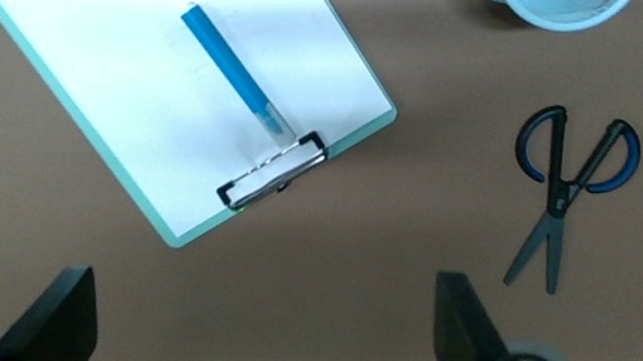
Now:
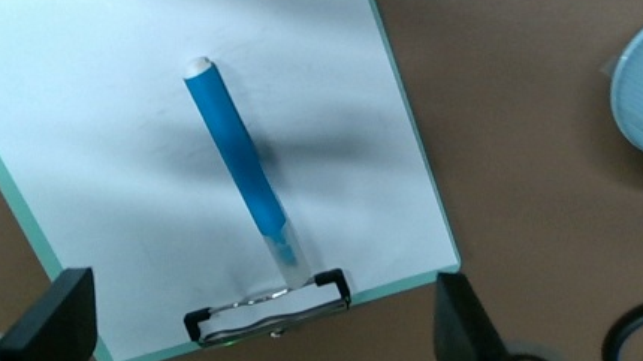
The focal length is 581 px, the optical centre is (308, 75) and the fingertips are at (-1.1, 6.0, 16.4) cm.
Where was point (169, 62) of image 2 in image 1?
[170, 11]
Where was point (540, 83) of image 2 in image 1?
out of view
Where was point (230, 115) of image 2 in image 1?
[216, 37]
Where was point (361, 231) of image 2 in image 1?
[320, 99]
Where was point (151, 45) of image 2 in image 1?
[156, 2]
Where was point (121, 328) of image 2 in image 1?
[176, 209]
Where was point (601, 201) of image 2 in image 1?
[481, 44]
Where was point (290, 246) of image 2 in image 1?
[274, 118]
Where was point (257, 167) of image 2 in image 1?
[241, 67]
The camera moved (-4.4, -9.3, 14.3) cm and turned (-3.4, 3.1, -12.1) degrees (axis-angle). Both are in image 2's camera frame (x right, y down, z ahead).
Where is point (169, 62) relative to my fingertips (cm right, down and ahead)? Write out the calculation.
Match in image 1: (170, 11)
Lens distortion: small
With the camera's turn undone = (170, 11) rotated by (3.4, -3.1, 12.1) degrees = (156, -57)
Parallax in y = -57 - 62 = -119 px
Pixels from centre = -57 - 75 = -132 px
Depth = (focal length * move down - pixels from centre * move ahead) / parallax = (581 * (-9.3) - (-132) * 14.3) / (-119) = (-5403.3 - (-1887.6)) / (-119) = -3515.7 / (-119) = 29.5 cm
Right of the camera = (x - centre x) * depth / focal length = (169 - 308) * 29.5 / 581 = -7.1 cm
Down from the camera = (y - centre y) * depth / focal length = (62 - 75) * 29.5 / 581 = -0.7 cm
From the fingertips = (right, down, depth) - fingertips = (-7.1, -0.7, 29.5) - (-1.1, 6.0, 16.4) = (-6.0, -6.7, 13.1) cm
If I closed now, would that point be between the fingertips? no
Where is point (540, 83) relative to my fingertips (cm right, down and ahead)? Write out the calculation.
Match in image 1: out of view, so can't triangulate
Estimated depth ≈ 29.1 cm
Right of the camera = (x - centre x) * depth / focal length = (540 - 308) * 29.1 / 581 = 11.6 cm
Down from the camera = (y - centre y) * depth / focal length = (83 - 75) * 29.1 / 581 = 0.4 cm
From the fingertips = (right, down, depth) - fingertips = (11.6, 0.4, 29.1) - (-1.1, 6.0, 16.4) = (12.7, -5.6, 12.7) cm
If I closed now, would that point be between the fingertips? no
